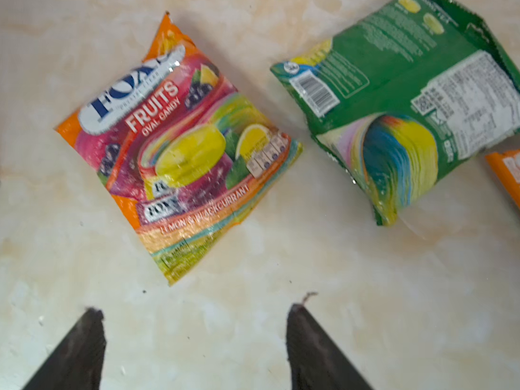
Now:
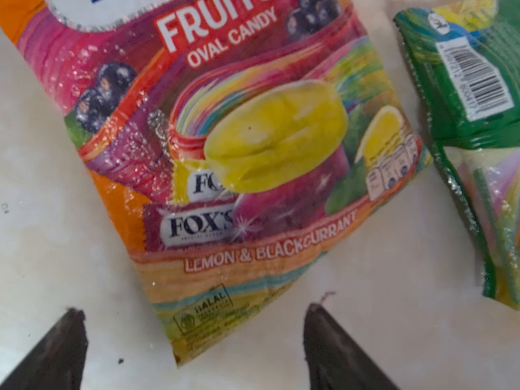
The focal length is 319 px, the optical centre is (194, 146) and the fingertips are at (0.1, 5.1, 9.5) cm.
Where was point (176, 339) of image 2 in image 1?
[166, 272]
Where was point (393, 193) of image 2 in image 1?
[274, 171]
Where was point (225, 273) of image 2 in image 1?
[182, 231]
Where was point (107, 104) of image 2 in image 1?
[111, 162]
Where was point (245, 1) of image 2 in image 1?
[164, 99]
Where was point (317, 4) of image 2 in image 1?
[197, 89]
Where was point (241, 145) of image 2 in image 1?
[172, 164]
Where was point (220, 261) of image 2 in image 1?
[178, 225]
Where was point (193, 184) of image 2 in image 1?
[154, 188]
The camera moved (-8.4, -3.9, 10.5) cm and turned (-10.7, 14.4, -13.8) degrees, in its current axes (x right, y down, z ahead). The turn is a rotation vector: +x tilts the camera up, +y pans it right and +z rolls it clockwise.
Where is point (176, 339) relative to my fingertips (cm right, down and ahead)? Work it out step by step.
Match in image 1: (166, 272)
Lens distortion: small
Corrected for the turn = (166, 272) rotated by (10.7, -14.4, 13.8) degrees = (63, 193)
Shift in y = 193 - 339 = -146 px
Pixels from centre = 193 - 146 = 47 px
Depth = (focal length × move down - pixels from centre × move ahead) / shift = (319 × (-3.9) - 47 × 10.5) / (-146) = (-1244.1 - 493.5) / (-146) = -1737.6 / (-146) = 11.9 cm
Right of the camera ≈ -0.6 cm
Down from the camera ≈ 6.8 cm
From the fingertips = (right, down, depth) - fingertips = (-0.6, 6.8, 11.9) - (0.1, 5.1, 9.5) = (-0.7, 1.7, 2.4) cm
If I closed now, would that point be between the fingertips? no
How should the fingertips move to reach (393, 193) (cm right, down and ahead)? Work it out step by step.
Match in image 1: (274, 171)
Lens distortion: small
Corrected for the turn = (274, 171) rotated by (10.7, -14.4, 13.8) degrees = (192, 120)
Shift in x = 192 - 393 = -201 px
Pixels from centre = 192 - 194 = -2 px
Depth = (focal length × move right - pixels from centre × move ahead) / shift = (319 × (-8.4) - (-2) × 10.5) / (-201) = (-2679.6 - (-21)) / (-201) = -2658.6 / (-201) = 13.2 cm
Right of the camera = (x - centre x) × depth / focal length = (393 - 194) × 13.2 / 319 = 8.2 cm
Down from the camera = (y - centre y) × depth / focal length = (193 - 146) × 13.2 / 319 = 1.9 cm
From the fingertips = (right, down, depth) - fingertips = (8.2, 1.9, 13.2) - (0.1, 5.1, 9.5) = (8.1, -3.2, 3.7) cm
If I closed now, would that point be between the fingertips? no
